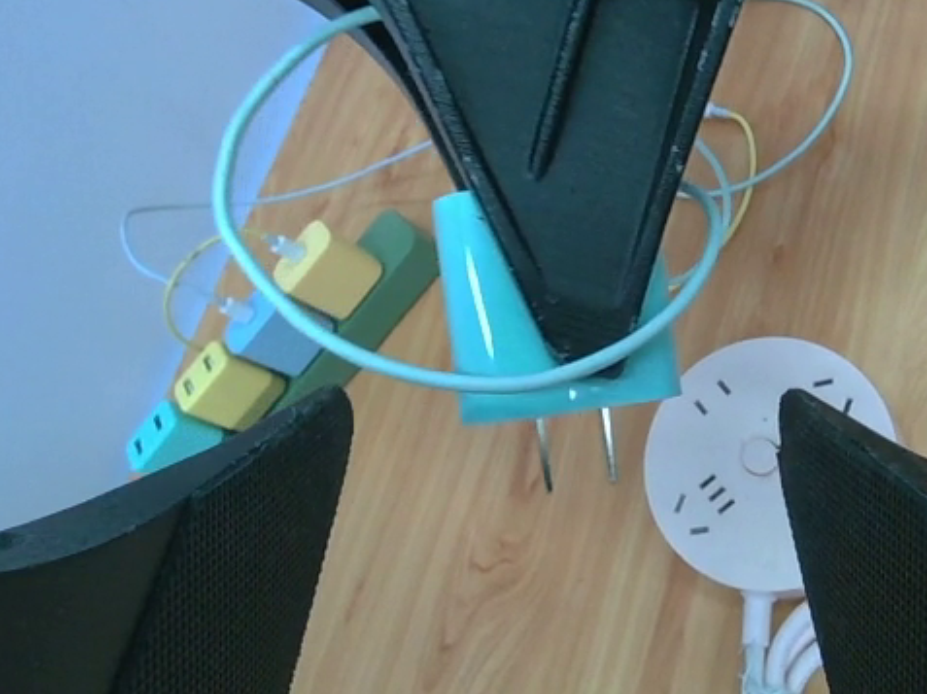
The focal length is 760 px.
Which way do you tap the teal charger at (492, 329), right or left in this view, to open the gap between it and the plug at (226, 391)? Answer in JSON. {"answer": "right"}
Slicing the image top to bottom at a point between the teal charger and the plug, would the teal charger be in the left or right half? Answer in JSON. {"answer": "right"}
